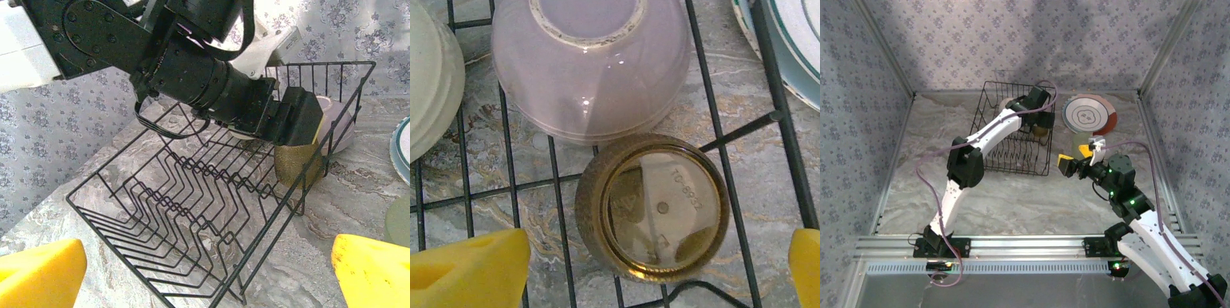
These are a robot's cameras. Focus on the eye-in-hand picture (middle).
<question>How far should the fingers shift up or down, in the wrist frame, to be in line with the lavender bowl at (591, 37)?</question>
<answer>The vertical component of the lavender bowl at (591, 37)'s offset from the gripper axis, in the wrist image, is 4.9 centimetres up.</answer>
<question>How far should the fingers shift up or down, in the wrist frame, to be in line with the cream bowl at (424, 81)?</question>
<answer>The vertical component of the cream bowl at (424, 81)'s offset from the gripper axis, in the wrist image, is 2.6 centimetres up.</answer>
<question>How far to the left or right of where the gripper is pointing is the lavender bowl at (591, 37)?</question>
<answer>The left/right gap between the gripper fingers and the lavender bowl at (591, 37) measures 2.9 centimetres left.</answer>
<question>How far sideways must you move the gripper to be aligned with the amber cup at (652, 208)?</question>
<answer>With respect to the gripper tips, the lateral displacement of the amber cup at (652, 208) is 0.2 centimetres left.</answer>
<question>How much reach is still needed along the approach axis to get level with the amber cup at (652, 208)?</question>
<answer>The gripper's remaining advance to be level with the amber cup at (652, 208) is 1.8 centimetres.</answer>
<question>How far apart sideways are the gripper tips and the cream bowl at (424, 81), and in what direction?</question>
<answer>Centering the tool tip on the cream bowl at (424, 81) calls for a sideways translation of 11.9 centimetres left.</answer>
